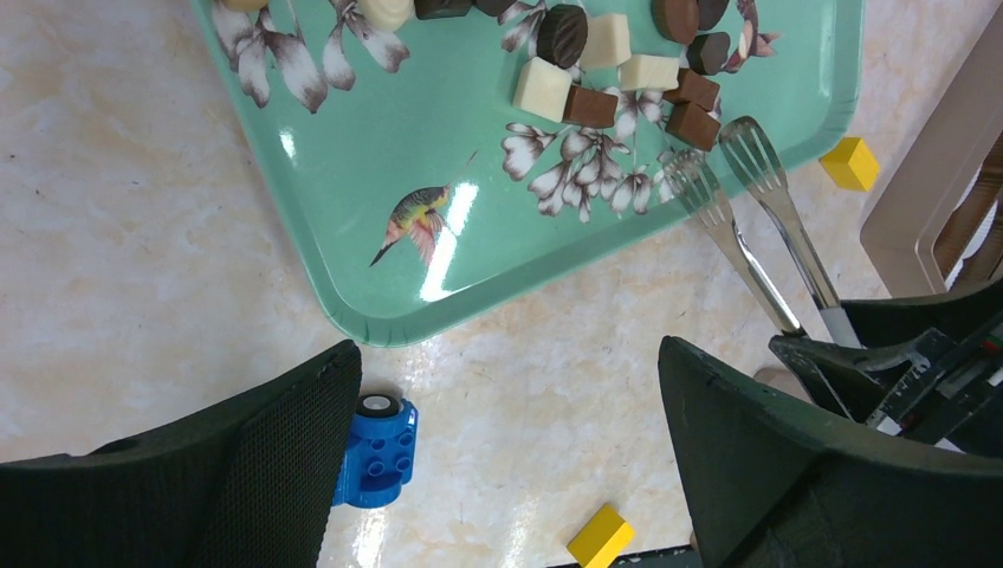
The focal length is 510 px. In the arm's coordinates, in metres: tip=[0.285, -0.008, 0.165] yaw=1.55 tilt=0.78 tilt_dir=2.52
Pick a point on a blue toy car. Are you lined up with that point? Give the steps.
Blue toy car: pixel (377, 466)
Going straight down, the gripper lands at: (375, 260)
Gap right in the image ≈ -0.010 m
Gap up in the image ≈ -0.116 m
Image right, in the arm's axes = (cos(yaw), sin(yaw)) = (cos(1.55), sin(1.55)) = (0.021, 1.000)
Image up, in the arm's axes = (-sin(yaw), cos(yaw)) = (-1.000, 0.021)
Move = gap right × image right + gap up × image up = -0.010 × (0.021, 1.000) + (-0.116) × (-1.000, 0.021) = (0.116, -0.012) m
Goal = tip + move = (0.285, -0.008) + (0.116, -0.012) = (0.401, -0.020) m
Distance to move = √(0.116² + (-0.012)²) = 0.117 m
Lined up (within 0.02 m)? 0.117 ≥ 0.02, so no
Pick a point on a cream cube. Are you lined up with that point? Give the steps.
Cream cube: pixel (544, 79)
Going straight down, the gripper lands at: (375, 260)
Gap right in the image ≈ 0.089 m
Gap up in the image ≈ 0.093 m
Image right, in the arm's axes = (cos(yaw), sin(yaw)) = (cos(1.55), sin(1.55)) = (0.021, 1.000)
Image up, in the arm's axes = (-sin(yaw), cos(yaw)) = (-1.000, 0.021)
Move = gap right × image right + gap up × image up = 0.089 × (0.021, 1.000) + 0.093 × (-1.000, 0.021) = (-0.091, 0.091) m
Goal = tip + move = (0.285, -0.008) + (-0.091, 0.091) = (0.194, 0.083) m
Distance to move = √((-0.091)² + 0.091²) = 0.129 m
Lined up (within 0.02 m)? 0.129 ≥ 0.02, so no
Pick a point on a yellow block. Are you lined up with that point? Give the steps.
Yellow block: pixel (851, 165)
Going straight down, the gripper lands at: (375, 260)
Gap right in the image ≈ 0.398 m
Gap up in the image ≈ 0.048 m
Image right, in the arm's axes = (cos(yaw), sin(yaw)) = (cos(1.55), sin(1.55)) = (0.021, 1.000)
Image up, in the arm's axes = (-sin(yaw), cos(yaw)) = (-1.000, 0.021)
Move = gap right × image right + gap up × image up = 0.398 × (0.021, 1.000) + 0.048 × (-1.000, 0.021) = (-0.040, 0.399) m
Goal = tip + move = (0.285, -0.008) + (-0.040, 0.399) = (0.245, 0.391) m
Distance to move = √((-0.040)² + 0.399²) = 0.401 m
Lined up (within 0.02 m)? 0.401 ≥ 0.02, so no
